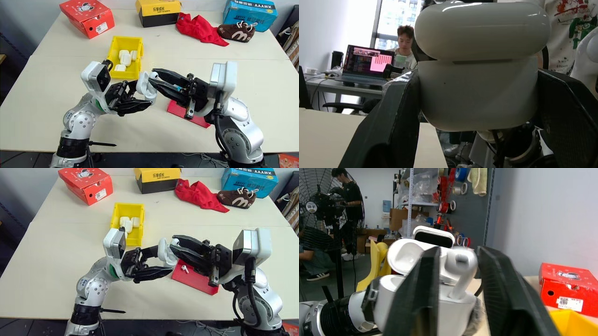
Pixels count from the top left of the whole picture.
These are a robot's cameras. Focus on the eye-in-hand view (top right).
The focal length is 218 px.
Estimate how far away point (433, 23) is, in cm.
8.0
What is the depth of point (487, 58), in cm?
8.5
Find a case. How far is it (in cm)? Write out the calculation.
Location: (478, 71)
Edges: (482, 2), (482, 130)
Apparent size = 130 − 2 = 128 px
Actual size ≈ 5.1 cm
Depth = focal length × actual size / apparent size = 218 × 5.1 / 128 = 8.7 cm
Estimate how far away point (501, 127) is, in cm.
8.9
